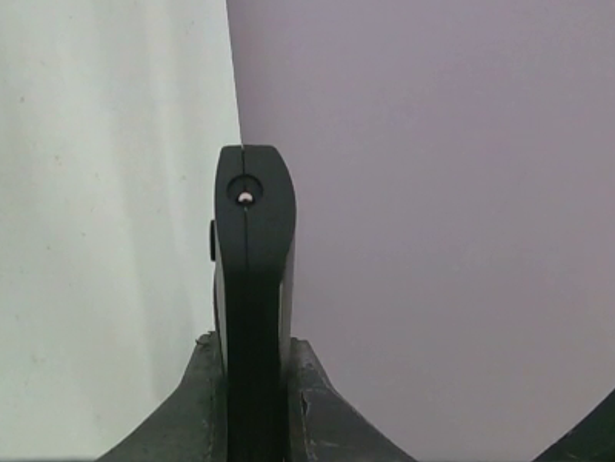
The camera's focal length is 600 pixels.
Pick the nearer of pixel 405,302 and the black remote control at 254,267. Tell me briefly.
The black remote control at 254,267.
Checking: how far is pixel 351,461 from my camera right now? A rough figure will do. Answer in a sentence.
It's roughly 8 cm from the lens.
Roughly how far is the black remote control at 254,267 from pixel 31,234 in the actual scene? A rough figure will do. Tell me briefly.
Estimated: 17 cm.
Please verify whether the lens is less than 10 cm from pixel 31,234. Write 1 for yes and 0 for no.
0
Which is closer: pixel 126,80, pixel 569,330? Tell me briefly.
Looks like pixel 126,80.
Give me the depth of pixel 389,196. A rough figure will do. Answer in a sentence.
It's 71 cm away.
